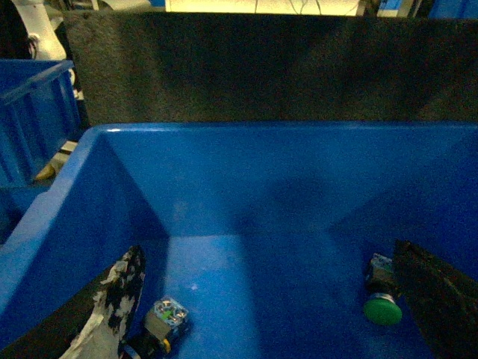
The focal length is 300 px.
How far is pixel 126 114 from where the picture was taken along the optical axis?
0.325 meters

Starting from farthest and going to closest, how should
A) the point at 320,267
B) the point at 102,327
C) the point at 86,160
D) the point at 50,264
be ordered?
the point at 320,267
the point at 86,160
the point at 50,264
the point at 102,327

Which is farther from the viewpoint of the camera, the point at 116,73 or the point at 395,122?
the point at 395,122

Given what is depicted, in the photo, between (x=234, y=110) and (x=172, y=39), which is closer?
(x=172, y=39)

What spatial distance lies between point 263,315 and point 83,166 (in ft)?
0.786

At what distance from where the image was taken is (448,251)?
409 millimetres

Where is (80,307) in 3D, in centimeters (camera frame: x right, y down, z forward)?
(-3.9, 2.9, 7.0)

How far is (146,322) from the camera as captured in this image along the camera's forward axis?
0.290 meters

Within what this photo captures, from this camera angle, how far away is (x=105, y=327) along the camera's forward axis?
0.076 metres

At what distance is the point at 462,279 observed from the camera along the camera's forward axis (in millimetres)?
78

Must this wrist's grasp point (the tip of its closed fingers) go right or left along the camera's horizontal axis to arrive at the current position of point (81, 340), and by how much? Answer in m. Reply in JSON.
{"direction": "left", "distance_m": 0.046}

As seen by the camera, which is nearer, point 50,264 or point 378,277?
point 50,264

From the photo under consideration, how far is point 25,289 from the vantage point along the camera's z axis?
0.174 meters

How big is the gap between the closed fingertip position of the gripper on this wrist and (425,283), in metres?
0.046

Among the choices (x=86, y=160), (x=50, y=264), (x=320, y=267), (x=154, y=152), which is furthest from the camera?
(x=320, y=267)

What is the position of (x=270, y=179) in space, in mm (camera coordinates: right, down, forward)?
(29, -7, 373)

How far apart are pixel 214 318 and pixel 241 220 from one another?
12.8 cm

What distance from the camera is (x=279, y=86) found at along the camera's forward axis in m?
0.328

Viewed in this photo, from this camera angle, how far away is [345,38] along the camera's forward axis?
31.0cm

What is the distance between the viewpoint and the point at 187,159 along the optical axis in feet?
1.124

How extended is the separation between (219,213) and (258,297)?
0.115m

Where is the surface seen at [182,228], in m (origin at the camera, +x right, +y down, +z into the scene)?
(-0.086, 0.059, 0.405)

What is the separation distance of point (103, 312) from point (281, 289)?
31.2 cm

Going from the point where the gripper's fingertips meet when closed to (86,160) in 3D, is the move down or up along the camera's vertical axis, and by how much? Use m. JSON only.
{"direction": "up", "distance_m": 0.044}

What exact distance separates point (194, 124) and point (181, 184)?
0.077 m

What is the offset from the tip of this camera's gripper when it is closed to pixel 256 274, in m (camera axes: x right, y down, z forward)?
(0.003, 0.089, 0.277)

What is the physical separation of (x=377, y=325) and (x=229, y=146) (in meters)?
0.256
